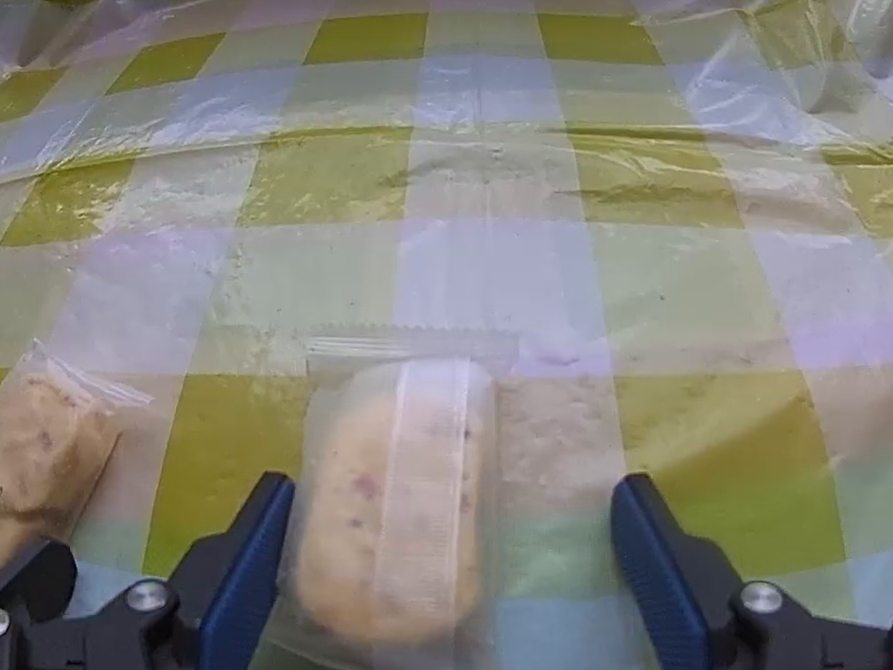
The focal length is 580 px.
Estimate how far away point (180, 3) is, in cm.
29.8
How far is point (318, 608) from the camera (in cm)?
9.3
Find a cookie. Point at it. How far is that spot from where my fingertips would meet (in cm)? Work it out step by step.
Where the fingertips would meet: at (461, 494), depth ≈ 12.9 cm
Cookie: at (388, 554), depth ≈ 9.8 cm
Forward = object depth - fingertip depth = 9.8 - 12.9 = -3.1 cm
Right of the fingertips ≈ -1.3 cm
Down from the fingertips ≈ 0.3 cm
Straight-line distance = √(forward² + right² + down²) = √((-3.1)² + (-1.3)² + 0.3²) = 3.4 cm
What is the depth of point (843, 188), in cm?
18.6
